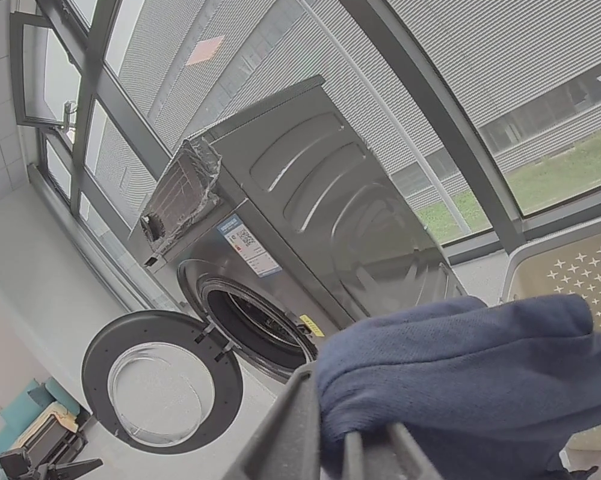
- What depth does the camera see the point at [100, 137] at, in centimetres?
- 221.5 centimetres
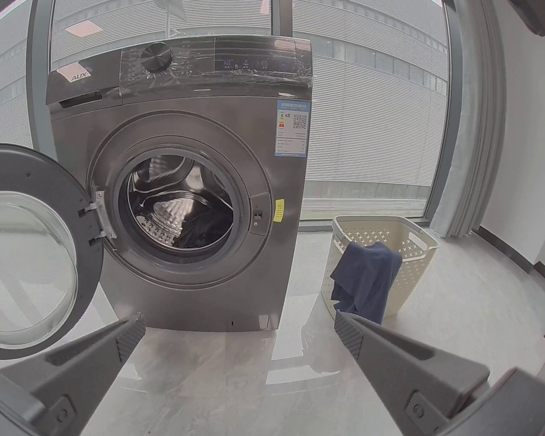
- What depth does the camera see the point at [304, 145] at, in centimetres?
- 39.9 centimetres
